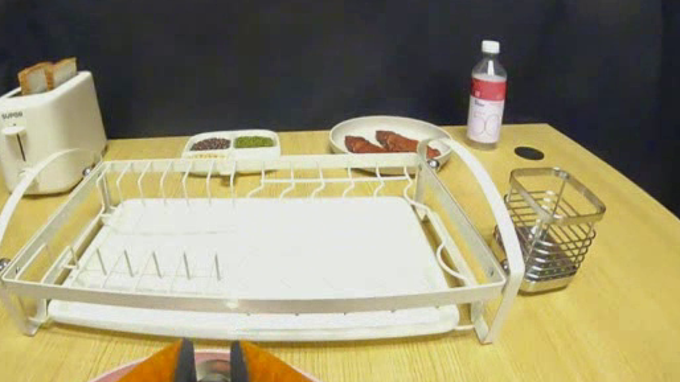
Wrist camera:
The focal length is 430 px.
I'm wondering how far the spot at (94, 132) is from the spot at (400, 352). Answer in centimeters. 55.2 cm
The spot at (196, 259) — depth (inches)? 16.1 in
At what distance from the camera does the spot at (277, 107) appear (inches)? 32.4 in
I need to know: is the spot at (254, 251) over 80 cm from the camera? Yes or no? no
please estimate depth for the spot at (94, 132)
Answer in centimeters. 57.6 cm
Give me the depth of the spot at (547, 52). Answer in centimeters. 82.3 cm
